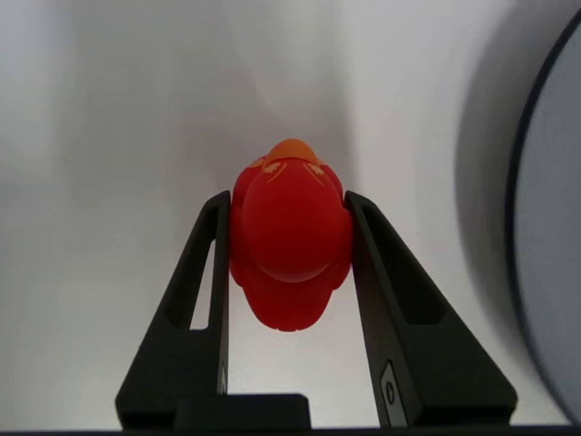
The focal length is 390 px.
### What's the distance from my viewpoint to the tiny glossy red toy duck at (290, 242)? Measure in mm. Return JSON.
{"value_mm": 96}

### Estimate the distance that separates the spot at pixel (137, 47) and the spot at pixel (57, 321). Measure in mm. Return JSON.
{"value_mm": 106}

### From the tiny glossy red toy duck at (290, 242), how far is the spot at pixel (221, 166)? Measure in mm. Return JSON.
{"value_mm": 64}

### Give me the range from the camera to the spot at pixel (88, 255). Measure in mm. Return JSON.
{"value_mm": 138}

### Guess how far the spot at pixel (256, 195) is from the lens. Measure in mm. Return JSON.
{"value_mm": 97}

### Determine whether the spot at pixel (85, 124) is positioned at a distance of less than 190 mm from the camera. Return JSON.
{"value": true}

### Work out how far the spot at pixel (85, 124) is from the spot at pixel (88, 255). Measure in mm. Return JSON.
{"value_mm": 48}

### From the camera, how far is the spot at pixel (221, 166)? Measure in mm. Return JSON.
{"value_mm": 148}

